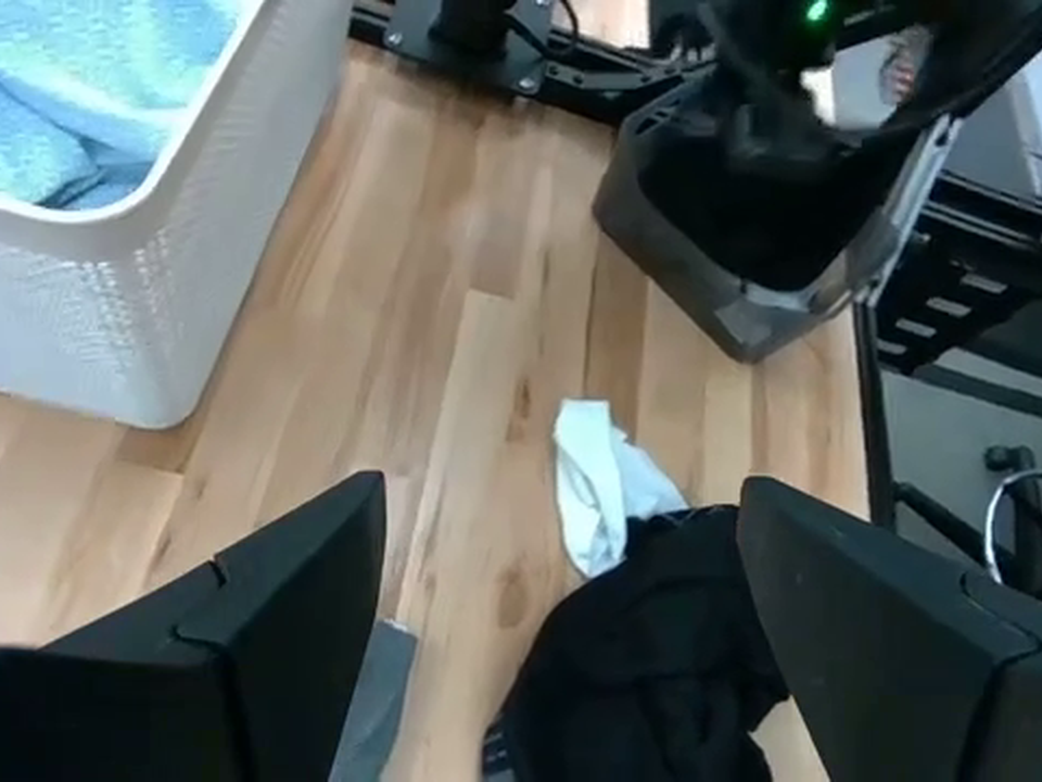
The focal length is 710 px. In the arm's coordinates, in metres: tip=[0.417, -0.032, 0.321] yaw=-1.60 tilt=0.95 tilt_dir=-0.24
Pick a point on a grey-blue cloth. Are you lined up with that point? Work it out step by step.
Grey-blue cloth: at (372, 700)
Where the gripper would land if it went straight down: (359, 744)
Gap right in the image ≈ 0.003 m
Gap up in the image ≈ 0.021 m
Image right, in the arm's axes = (cos(yaw), sin(yaw)) = (cos(-1.60), sin(-1.60)) = (-0.029, -1.000)
Image up, in the arm's axes = (-sin(yaw), cos(yaw)) = (1.000, -0.029)
Move = gap right * image right + gap up * image up = 0.003 * (-0.029, -1.000) + 0.021 * (1.000, -0.029) = (0.021, -0.004) m
Goal = tip + move = (0.417, -0.032) + (0.021, -0.004) = (0.438, -0.036) m
Distance to move = sqrt(0.021^2 + (-0.004)^2) = 0.021 m
Lined up (within 0.02 m)? 0.021 >= 0.02, so no
